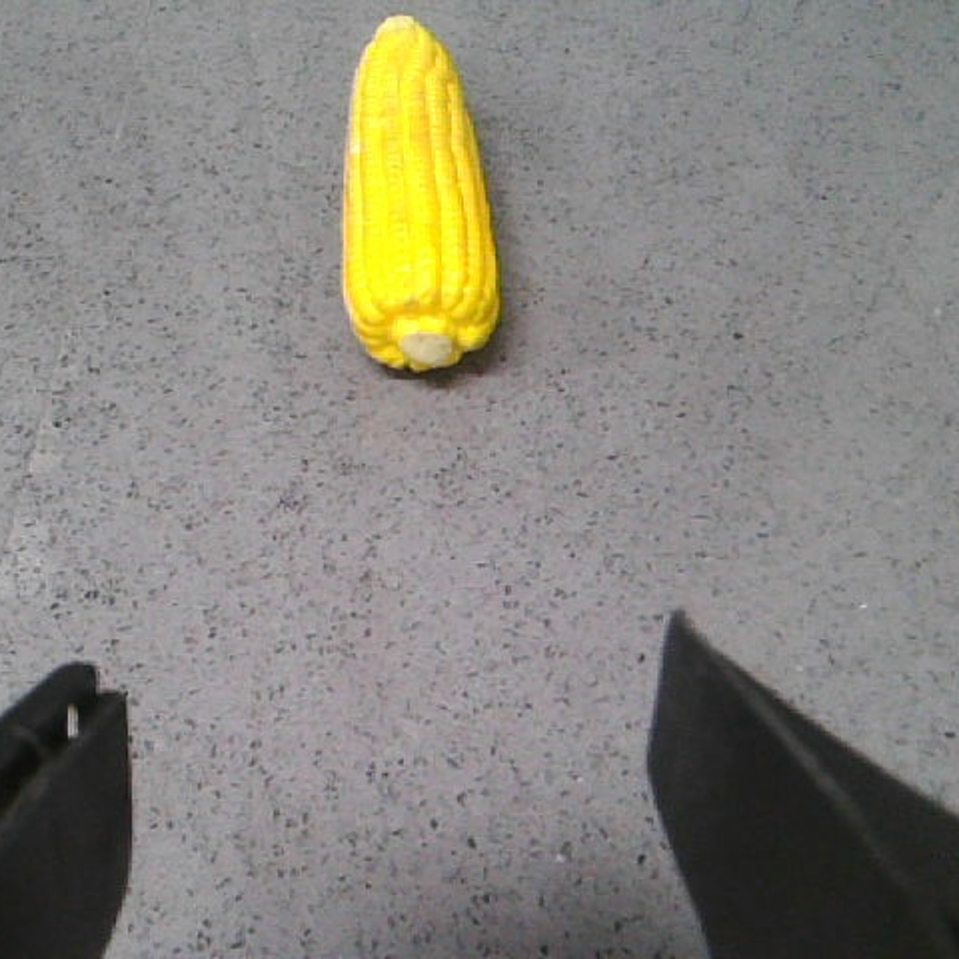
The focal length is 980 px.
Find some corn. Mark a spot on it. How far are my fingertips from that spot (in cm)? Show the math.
Where the fingertips would meet: at (390, 726), depth ~ 11.7 cm
Corn: at (422, 290), depth ~ 30.4 cm
Forward = object depth - fingertip depth = 30.4 - 11.7 = 18.7 cm
Right of the fingertips ~ 1.5 cm
Down from the fingertips ~ -8.3 cm
Distance = sqrt(forward**2 + right**2 + down**2) = sqrt(18.7**2 + 1.5**2 + (-8.3)**2) = 20.5 cm
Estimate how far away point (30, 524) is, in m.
0.304
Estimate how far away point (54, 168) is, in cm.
40.3
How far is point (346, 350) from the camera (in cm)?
34.6
